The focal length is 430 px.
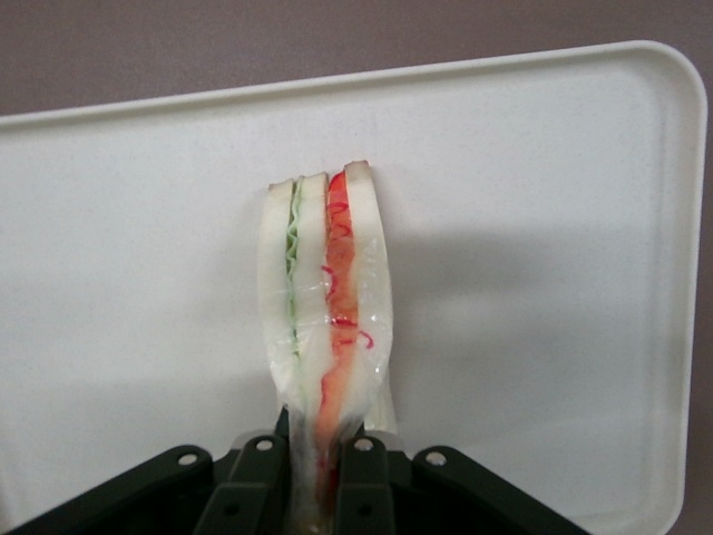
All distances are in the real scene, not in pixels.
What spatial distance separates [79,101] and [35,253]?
7.6 centimetres

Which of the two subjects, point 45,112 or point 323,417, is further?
point 45,112

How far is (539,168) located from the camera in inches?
7.94

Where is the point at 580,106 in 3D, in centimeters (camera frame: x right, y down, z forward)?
(10.1, -7.6, 19.6)

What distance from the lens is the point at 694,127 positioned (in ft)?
0.640

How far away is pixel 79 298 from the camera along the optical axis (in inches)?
8.39

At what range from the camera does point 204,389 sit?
0.737 feet

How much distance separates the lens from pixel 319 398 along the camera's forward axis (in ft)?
0.430

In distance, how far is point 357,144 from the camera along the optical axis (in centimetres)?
19.9

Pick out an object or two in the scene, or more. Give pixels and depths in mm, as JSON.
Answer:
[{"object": "tray", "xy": [535, 224], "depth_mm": 207}, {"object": "sandwich", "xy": [325, 301], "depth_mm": 148}]

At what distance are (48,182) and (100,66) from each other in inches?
2.32

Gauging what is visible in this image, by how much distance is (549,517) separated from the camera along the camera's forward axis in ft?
0.294

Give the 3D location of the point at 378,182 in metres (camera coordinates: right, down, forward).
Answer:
(0.009, -0.043, 0.203)

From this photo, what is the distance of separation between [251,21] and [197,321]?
0.142 metres

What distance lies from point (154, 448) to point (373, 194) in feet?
0.596

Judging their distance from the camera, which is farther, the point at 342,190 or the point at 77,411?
the point at 77,411

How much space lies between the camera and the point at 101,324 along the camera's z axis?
0.710 ft

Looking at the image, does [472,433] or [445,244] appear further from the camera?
[472,433]
